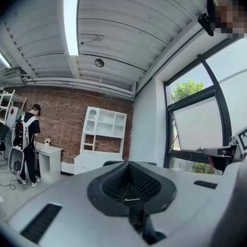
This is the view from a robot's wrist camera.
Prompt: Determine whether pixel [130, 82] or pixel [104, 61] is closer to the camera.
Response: Pixel [104, 61] sits closer.

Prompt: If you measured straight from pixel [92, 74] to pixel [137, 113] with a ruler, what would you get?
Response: They're about 1.71 m apart.

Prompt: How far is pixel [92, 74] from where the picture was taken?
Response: 1.79 m or so.

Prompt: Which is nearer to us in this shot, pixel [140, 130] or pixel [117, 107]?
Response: It's pixel [140, 130].

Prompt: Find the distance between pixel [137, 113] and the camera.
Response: Maybe 2.00 m.

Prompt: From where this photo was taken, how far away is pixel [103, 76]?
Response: About 1.85 m from the camera.

